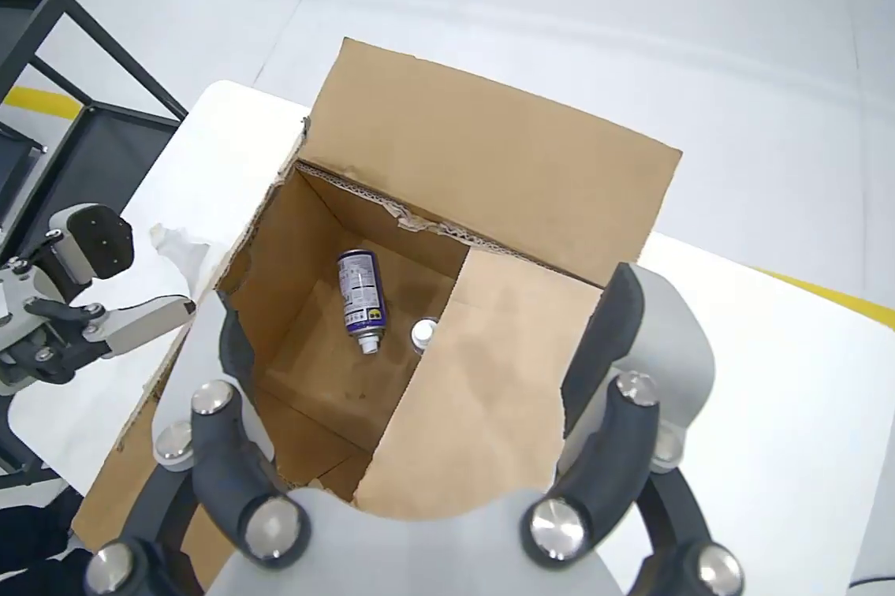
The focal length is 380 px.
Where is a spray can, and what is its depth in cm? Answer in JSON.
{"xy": [362, 299], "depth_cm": 42.6}
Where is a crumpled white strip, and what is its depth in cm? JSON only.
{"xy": [177, 243], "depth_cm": 52.4}
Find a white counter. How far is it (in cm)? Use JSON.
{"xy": [769, 349], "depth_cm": 40.4}
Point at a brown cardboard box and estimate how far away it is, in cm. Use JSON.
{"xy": [490, 150], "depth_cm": 31.8}
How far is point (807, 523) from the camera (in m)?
0.352
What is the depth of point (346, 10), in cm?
142.6
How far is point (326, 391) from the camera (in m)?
0.438
